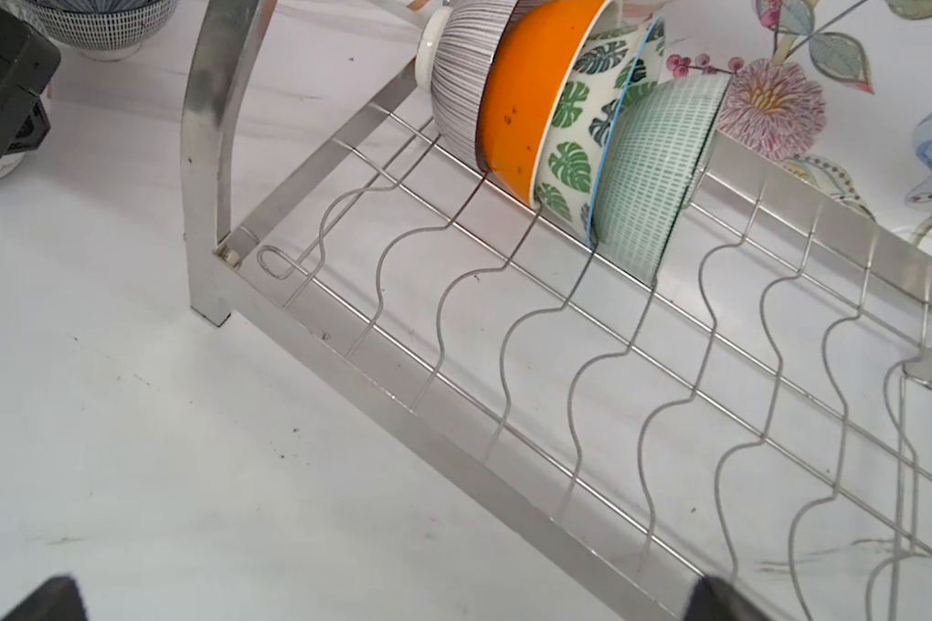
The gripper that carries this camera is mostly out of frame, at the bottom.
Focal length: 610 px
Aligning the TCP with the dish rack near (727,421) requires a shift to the right.
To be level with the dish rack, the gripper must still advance 22 centimeters.
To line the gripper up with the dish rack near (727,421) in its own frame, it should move 21 centimeters to the right and 15 centimeters down.
